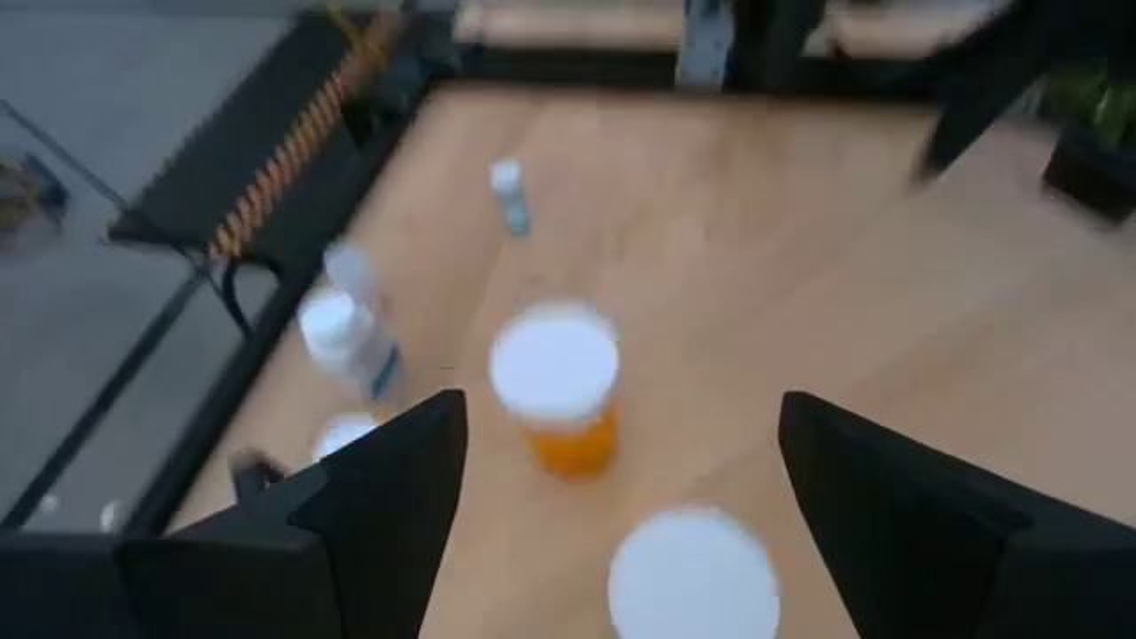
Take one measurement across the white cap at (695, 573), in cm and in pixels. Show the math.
Physical span ~ 4.2 cm
Opposite edges: (611, 573), (773, 573)
Span in pixels = 773 - 611 = 162 px
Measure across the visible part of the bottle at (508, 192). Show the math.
Physical span ~ 6.7 cm
Opposite edges: (503, 162), (516, 234)
Span in pixels = sqrt((516 - 503)**2 + (234 - 162)**2) = 73 px
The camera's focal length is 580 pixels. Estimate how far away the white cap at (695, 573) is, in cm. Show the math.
Depth = focal length * physical span / span in pixels = 580 * 4.2 / 162 = 15.0 cm
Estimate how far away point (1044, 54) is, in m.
0.165
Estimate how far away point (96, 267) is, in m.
1.888
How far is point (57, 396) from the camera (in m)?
1.581
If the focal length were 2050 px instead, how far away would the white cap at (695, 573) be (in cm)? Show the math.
Depth = focal length * physical span / span in pixels = 2050 * 4.2 / 162 = 53.1 cm
